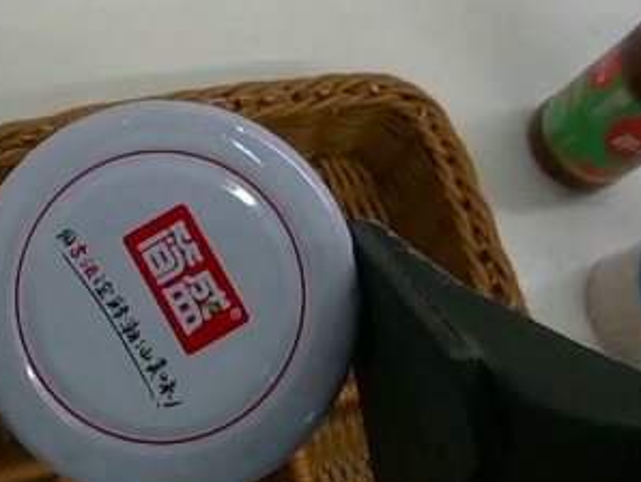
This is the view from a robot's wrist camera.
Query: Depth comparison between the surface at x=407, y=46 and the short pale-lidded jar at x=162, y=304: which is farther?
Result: surface at x=407, y=46
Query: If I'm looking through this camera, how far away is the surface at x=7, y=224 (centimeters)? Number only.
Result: 12.5
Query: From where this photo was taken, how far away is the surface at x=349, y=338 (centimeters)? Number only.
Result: 13.5
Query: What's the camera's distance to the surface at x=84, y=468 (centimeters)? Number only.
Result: 12.8
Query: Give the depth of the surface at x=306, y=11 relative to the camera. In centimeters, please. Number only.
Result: 43.5
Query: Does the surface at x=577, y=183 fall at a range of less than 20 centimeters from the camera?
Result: Nope.
